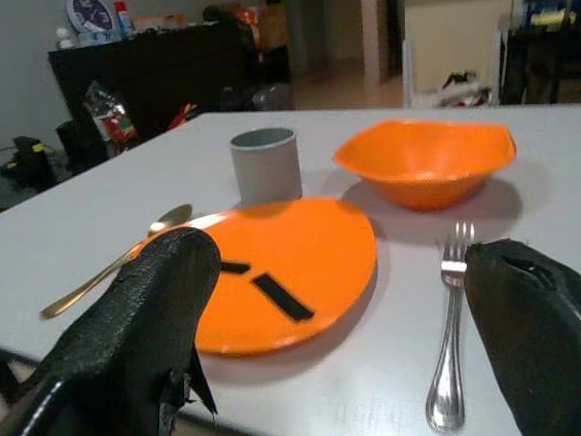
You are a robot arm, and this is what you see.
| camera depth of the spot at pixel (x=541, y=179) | 453mm |
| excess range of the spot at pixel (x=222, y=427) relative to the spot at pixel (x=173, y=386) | 166mm |
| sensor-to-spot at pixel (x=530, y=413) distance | 74mm |
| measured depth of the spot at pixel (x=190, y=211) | 493mm |
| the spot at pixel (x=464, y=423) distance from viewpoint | 213mm |
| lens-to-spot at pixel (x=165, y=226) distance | 470mm |
